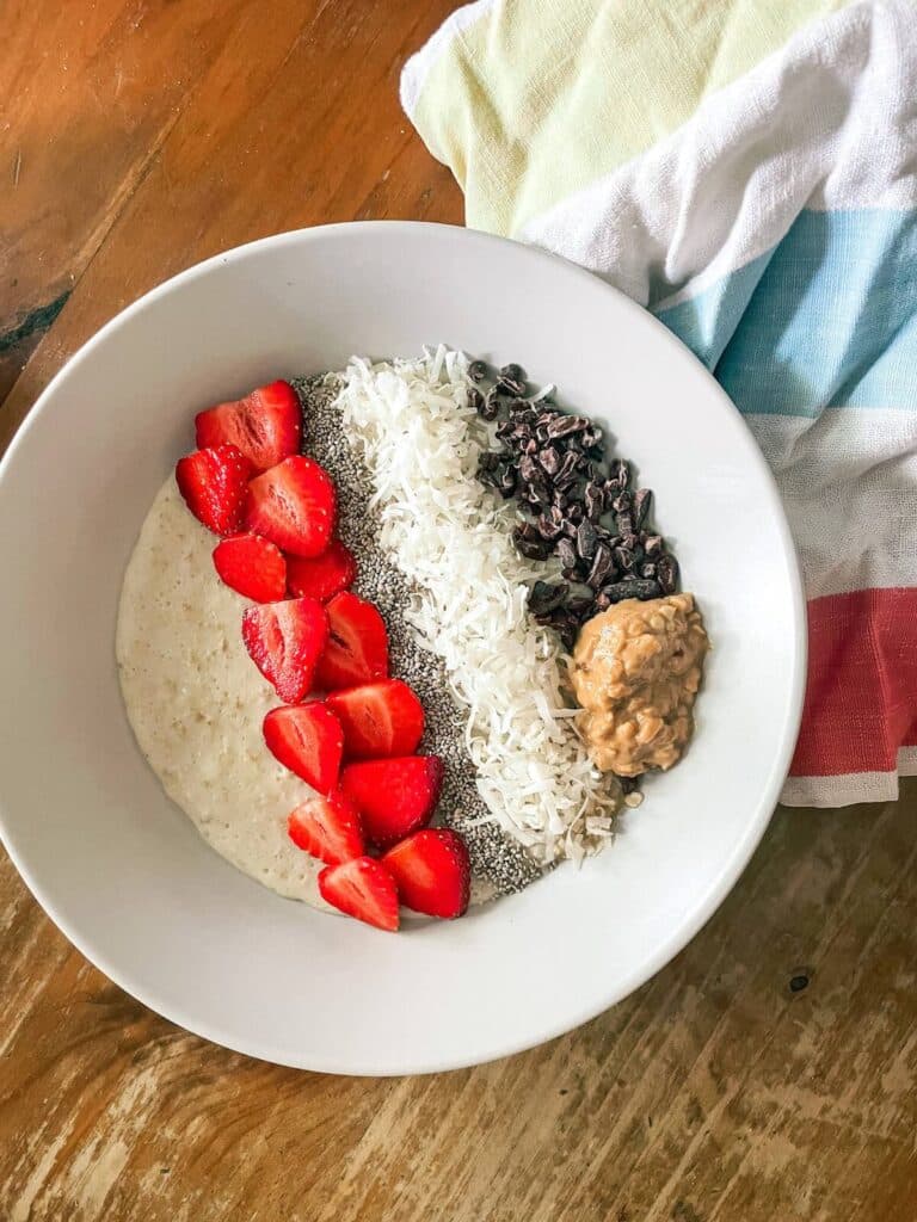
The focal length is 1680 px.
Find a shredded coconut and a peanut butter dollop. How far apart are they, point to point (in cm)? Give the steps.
Shredded coconut: pixel (475, 603), depth ≈ 44.2 cm
Peanut butter dollop: pixel (640, 682), depth ≈ 42.9 cm
Difference in the image plane ≈ 4.6 cm
Depth difference = 44.2 − 42.9 = 1.3 cm
Total distance = √(difference in the image plane² + depth difference²) = √(4.6² + 1.3²) = 4.8 cm
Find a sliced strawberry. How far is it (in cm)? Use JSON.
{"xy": [256, 424], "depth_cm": 45.8}
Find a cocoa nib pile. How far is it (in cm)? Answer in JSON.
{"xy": [568, 505], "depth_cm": 44.6}
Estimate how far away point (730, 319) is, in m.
0.432
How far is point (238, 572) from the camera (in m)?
0.456
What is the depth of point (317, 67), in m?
0.459
